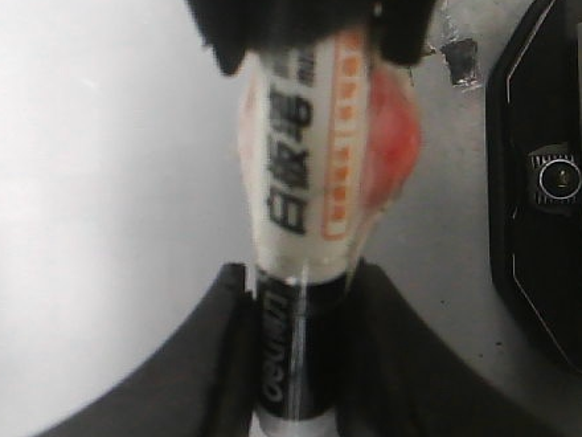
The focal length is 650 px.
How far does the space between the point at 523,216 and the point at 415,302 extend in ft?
0.760

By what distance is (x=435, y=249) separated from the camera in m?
1.023

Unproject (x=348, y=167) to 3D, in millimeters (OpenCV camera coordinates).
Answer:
(9, -8, 99)

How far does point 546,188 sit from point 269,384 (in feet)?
2.526

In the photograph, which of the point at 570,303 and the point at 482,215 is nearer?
the point at 570,303

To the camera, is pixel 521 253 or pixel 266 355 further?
pixel 521 253

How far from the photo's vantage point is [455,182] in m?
1.011

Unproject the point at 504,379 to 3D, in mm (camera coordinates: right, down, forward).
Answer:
(329, 246, 1021)

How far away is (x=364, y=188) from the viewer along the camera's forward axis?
0.352 feet

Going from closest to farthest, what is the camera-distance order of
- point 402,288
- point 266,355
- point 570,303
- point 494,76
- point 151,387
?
point 151,387, point 266,355, point 570,303, point 494,76, point 402,288

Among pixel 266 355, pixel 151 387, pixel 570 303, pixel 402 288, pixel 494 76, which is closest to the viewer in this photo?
pixel 151 387

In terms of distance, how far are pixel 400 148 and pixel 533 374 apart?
100.1 centimetres

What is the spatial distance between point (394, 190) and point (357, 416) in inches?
1.50

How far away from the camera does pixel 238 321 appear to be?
10.4 cm

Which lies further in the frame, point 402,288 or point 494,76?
point 402,288

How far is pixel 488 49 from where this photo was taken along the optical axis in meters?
0.986

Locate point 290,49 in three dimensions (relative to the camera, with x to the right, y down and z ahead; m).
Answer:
(0.000, -0.023, 0.088)

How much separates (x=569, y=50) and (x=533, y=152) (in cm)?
14.0

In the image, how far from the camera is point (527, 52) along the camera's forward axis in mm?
879

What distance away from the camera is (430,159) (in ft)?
3.329

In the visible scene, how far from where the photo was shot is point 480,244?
1.011 meters

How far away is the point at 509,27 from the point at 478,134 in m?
0.172

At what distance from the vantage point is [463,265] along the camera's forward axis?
101.8cm
